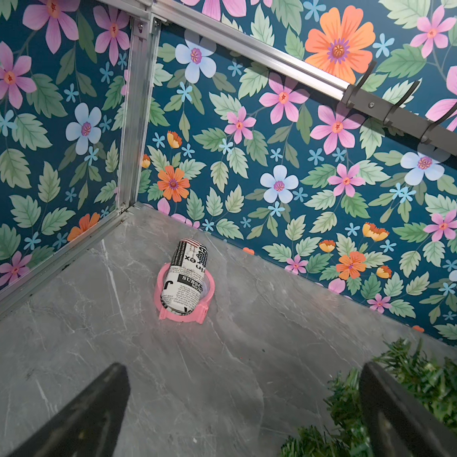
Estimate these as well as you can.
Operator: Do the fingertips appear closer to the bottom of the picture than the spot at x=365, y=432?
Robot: No.
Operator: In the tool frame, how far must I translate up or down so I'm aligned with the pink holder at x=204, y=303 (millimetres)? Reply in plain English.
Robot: The gripper's vertical error to the pink holder at x=204, y=303, expressed in its own frame, is 217 mm down.
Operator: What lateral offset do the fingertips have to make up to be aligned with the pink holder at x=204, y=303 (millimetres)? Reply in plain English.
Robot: I need to move sideways to line up with the pink holder at x=204, y=303, and the move is 77 mm left.
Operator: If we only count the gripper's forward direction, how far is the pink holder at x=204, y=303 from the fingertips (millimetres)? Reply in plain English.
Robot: In the pointing direction, the distance still to close between the jaws and the pink holder at x=204, y=303 is 277 mm.
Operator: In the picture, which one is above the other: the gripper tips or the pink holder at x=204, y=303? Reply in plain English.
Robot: In the picture, the pink holder at x=204, y=303 is above the gripper tips.
